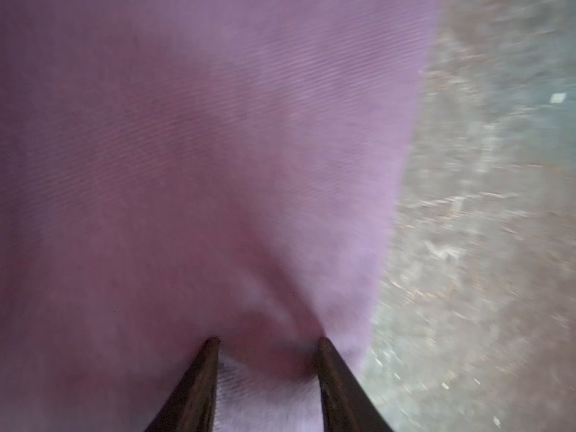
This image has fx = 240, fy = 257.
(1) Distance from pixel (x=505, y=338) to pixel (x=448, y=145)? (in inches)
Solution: It's about 6.6 inches.
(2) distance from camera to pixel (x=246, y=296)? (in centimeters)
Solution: Somewhere near 10.3 centimeters.
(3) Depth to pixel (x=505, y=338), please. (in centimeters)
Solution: 20.9 centimeters from the camera.
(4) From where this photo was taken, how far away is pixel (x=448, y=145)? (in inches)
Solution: It's 5.7 inches away.
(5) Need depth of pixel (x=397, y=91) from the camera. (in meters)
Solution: Roughly 0.121 meters from the viewpoint.
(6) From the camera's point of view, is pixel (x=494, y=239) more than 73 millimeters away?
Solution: yes
